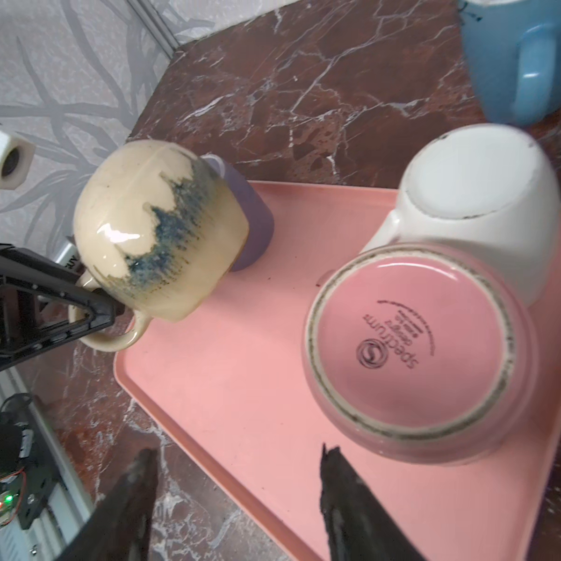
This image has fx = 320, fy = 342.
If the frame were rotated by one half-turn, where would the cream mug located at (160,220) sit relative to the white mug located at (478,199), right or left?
Right

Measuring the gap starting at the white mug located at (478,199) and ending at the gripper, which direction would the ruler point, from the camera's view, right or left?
Left

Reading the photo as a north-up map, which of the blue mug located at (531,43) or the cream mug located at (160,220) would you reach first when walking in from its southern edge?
The cream mug

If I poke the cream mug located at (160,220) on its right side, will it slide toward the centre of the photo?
No

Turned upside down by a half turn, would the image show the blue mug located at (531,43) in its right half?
No

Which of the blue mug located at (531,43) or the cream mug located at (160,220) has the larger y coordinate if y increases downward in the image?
The cream mug

